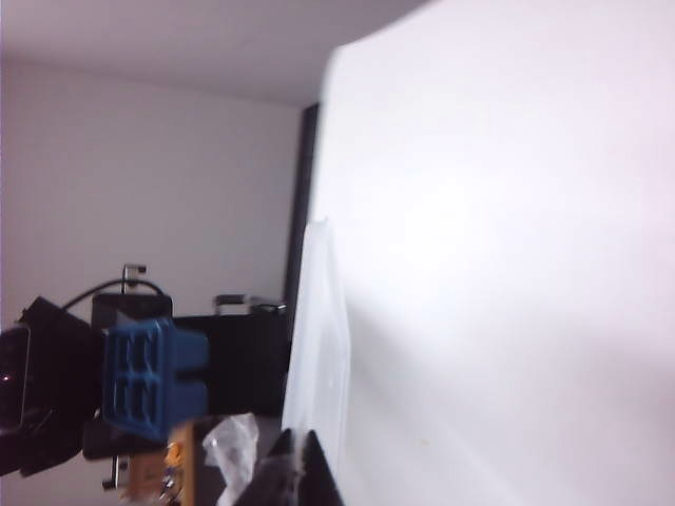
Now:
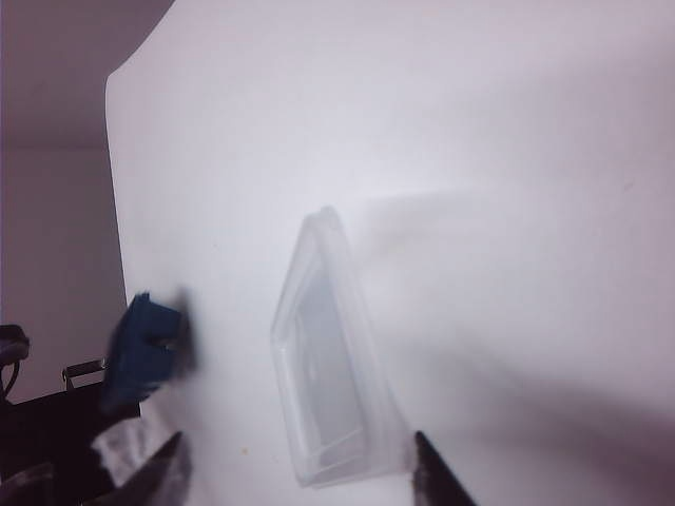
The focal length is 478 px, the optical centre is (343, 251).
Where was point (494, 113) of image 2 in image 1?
out of view
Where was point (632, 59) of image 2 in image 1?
out of view
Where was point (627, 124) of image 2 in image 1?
out of view
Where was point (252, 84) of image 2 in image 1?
[538, 90]
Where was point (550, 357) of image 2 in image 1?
out of view
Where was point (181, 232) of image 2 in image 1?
[392, 215]
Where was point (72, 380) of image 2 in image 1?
[222, 306]
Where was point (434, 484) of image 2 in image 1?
on the gripper
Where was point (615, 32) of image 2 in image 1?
out of view
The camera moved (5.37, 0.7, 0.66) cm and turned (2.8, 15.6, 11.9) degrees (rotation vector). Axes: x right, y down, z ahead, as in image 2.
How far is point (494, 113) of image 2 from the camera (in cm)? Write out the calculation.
Same point in image 1: out of view, so can't triangulate
Depth by eye ≈ 11.8 cm
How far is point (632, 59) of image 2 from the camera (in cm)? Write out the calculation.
Same point in image 1: out of view, so can't triangulate
Depth by eye ≈ 9.1 cm
